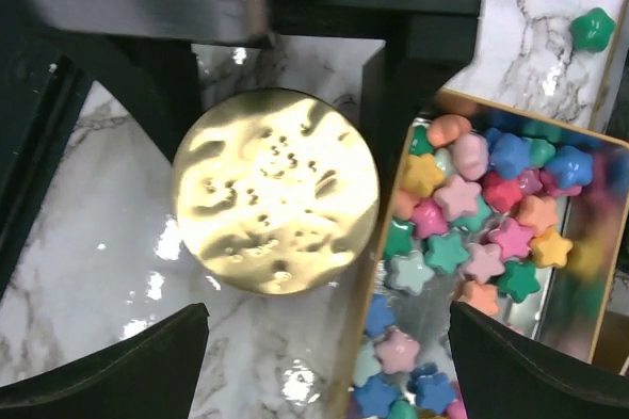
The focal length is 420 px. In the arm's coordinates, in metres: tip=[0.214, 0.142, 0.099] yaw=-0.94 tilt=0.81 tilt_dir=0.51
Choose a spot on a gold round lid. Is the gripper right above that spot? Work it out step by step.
Gold round lid: at (274, 192)
Going straight down, the gripper lands at: (313, 283)
Gap right in the image ≈ -0.018 m
Gap up in the image ≈ 0.044 m
Image right, in the arm's axes = (cos(yaw), sin(yaw)) = (cos(-0.94), sin(-0.94)) = (0.590, -0.808)
Image up, in the arm's axes = (-sin(yaw), cos(yaw)) = (0.808, 0.590)
Move = gap right · image right + gap up · image up = -0.018 · (0.590, -0.808) + 0.044 · (0.808, 0.590) = (0.025, 0.041) m
Target = tip + move = (0.214, 0.142) + (0.025, 0.041) = (0.239, 0.183) m
Distance to move = √(0.025² + 0.041²) = 0.048 m
Lined up (within 0.02 m)? 0.048 ≥ 0.02, so no
